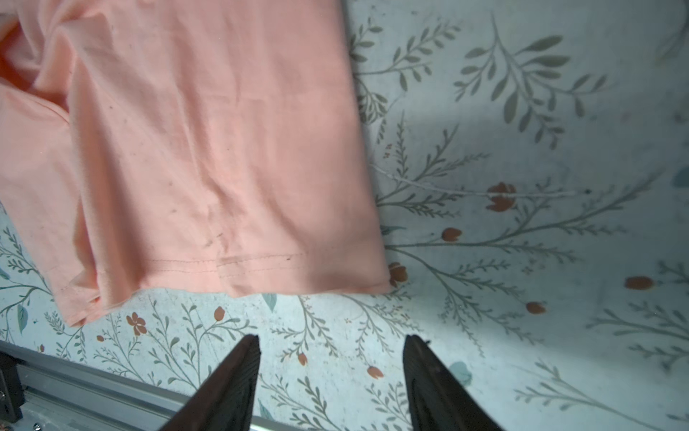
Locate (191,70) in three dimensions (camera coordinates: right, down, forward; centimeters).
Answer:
(-7.5, -6.9, 12.8)

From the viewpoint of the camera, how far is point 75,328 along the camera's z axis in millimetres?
208

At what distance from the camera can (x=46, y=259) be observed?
0.617 ft

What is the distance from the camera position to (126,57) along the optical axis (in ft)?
0.464

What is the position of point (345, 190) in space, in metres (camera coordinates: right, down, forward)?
(0.006, -0.009, 0.119)

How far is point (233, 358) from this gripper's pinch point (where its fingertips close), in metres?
0.036

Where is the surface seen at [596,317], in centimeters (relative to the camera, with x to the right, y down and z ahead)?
(11.3, 4.3, 10.3)

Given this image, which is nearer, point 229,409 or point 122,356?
point 229,409

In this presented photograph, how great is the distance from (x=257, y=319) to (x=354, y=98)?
13.4 centimetres

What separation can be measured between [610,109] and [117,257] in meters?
0.252

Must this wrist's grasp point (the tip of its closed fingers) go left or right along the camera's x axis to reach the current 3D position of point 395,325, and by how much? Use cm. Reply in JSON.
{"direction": "right", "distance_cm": 3.5}

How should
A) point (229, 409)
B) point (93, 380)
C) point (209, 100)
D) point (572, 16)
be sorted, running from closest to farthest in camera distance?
point (229, 409)
point (572, 16)
point (209, 100)
point (93, 380)

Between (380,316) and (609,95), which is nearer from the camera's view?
(609,95)

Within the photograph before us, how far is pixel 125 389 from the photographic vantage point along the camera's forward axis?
205mm

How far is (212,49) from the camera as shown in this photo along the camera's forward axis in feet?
0.409

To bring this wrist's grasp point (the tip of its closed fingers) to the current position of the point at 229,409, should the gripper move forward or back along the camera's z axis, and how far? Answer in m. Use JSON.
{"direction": "back", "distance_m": 0.031}

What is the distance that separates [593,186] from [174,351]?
259 mm

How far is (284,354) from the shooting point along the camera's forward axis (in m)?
0.152

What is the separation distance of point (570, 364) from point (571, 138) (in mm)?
93

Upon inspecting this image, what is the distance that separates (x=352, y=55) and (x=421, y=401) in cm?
13.2

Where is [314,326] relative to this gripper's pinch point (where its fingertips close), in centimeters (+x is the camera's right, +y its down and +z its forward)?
(-1.0, 1.4, 4.8)

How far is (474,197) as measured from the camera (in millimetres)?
108

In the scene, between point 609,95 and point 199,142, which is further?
point 199,142

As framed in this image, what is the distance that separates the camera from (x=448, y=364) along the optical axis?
0.124 m

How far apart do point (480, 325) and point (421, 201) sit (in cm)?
6.3

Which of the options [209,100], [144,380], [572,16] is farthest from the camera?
[144,380]

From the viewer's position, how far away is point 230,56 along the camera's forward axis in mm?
123
